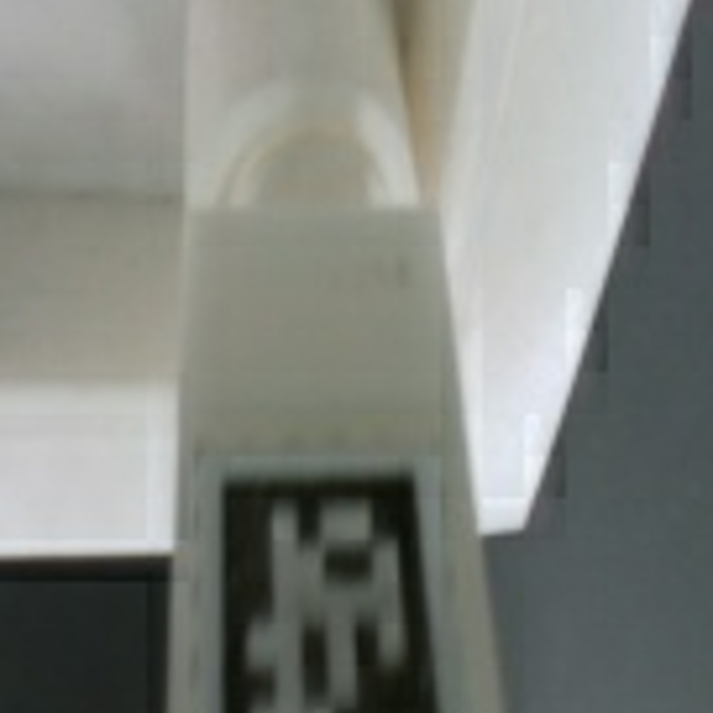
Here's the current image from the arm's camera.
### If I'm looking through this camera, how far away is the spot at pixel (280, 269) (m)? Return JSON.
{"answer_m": 0.084}

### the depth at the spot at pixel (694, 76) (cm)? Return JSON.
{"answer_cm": 15.4}

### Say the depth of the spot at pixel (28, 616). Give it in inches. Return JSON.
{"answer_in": 7.9}

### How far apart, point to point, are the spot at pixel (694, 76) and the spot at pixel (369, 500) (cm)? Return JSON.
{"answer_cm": 10.4}

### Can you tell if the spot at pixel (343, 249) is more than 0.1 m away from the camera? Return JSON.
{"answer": false}

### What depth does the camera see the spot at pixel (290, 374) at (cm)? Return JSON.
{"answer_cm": 7.9}

